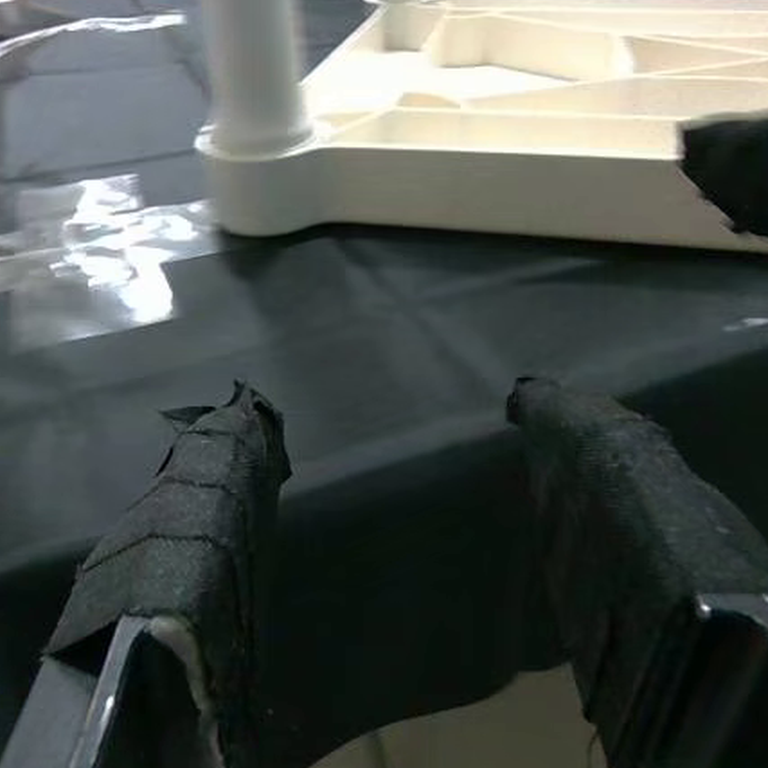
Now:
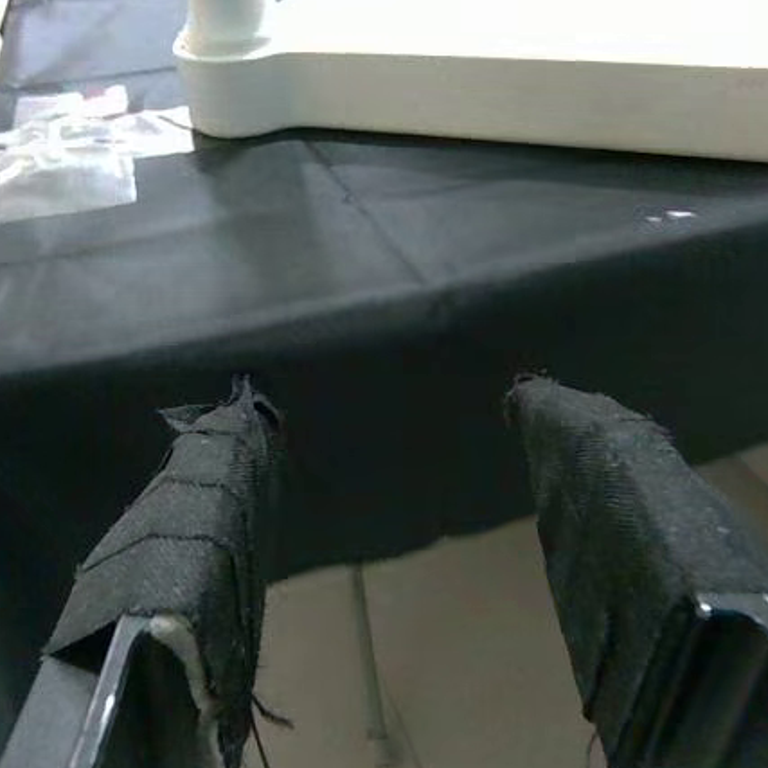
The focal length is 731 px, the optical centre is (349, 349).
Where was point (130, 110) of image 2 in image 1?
[144, 205]
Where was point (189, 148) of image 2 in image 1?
[218, 249]
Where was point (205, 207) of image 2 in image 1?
[252, 322]
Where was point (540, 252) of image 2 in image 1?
[630, 373]
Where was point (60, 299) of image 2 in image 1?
[113, 446]
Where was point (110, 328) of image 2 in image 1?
hidden
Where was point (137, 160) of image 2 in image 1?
[164, 266]
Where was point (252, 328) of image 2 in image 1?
[341, 478]
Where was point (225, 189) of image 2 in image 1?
[268, 299]
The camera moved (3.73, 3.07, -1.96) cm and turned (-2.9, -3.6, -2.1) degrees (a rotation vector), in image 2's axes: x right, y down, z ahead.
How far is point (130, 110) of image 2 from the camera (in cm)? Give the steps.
Same point in image 1: (144, 205)
Lens distortion: small
Without the rotation = (144, 205) rotated by (2.9, 3.6, 2.1) degrees = (197, 162)
Disparity in x = 197 - 130 = 67 px
Pixels from centre = 197 - 349 = -152 px
Depth = (focal length × move right - pixels from centre × move ahead) / disparity = (731 × 3.73 - (-152) × (-1.96)) / 67 = (2726.63 - 297.92) / 67 = 2428.71 / 67 = 36.2 cm
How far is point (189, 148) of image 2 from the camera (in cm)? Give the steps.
Same point in image 1: (218, 249)
Lens distortion: small
Without the rotation = (218, 249) rotated by (2.9, 3.6, 2.1) degrees = (268, 208)
Disparity in x = 268 - 189 = 79 px
Pixels from centre = 268 - 349 = -81 px
Depth = (focal length × move right - pixels from centre × move ahead) / disparity = (731 × 3.73 - (-81) × (-1.96)) / 79 = (2726.63 - 158.76) / 79 = 2567.87 / 79 = 32.5 cm
